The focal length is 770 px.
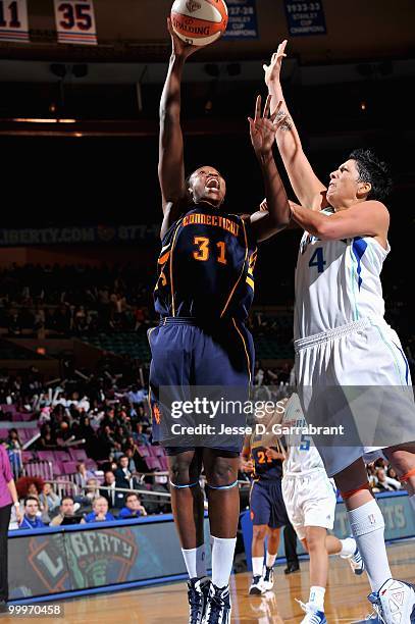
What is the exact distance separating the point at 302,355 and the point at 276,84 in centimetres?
183

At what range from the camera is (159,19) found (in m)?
23.0

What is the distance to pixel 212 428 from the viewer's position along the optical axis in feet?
13.5

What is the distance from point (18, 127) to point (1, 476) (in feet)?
53.4

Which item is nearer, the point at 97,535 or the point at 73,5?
the point at 97,535

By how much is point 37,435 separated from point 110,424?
5.10 feet

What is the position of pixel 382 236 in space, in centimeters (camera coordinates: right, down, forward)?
(98, -42, 432)

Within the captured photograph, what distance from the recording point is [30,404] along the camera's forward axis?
684 inches

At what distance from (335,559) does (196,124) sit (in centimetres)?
1520

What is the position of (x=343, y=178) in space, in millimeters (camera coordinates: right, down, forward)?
(789, -774, 4500)

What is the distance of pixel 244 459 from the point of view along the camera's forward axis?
1048 cm

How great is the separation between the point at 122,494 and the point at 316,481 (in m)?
5.61

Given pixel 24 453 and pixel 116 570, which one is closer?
pixel 116 570

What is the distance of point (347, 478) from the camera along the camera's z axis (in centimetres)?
404

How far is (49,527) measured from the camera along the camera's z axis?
8.53 meters

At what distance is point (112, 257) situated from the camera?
29.0 metres

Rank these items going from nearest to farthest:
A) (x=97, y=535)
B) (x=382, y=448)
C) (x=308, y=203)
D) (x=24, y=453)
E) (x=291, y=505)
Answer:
(x=382, y=448) → (x=308, y=203) → (x=291, y=505) → (x=97, y=535) → (x=24, y=453)

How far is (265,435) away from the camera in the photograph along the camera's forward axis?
29.9ft

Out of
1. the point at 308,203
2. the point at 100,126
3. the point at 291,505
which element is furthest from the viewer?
the point at 100,126

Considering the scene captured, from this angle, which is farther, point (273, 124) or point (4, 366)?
point (4, 366)

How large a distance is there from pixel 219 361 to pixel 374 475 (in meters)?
11.6

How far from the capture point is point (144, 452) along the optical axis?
50.5 ft

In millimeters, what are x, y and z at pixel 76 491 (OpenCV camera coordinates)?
(-2121, 2925, 12570)
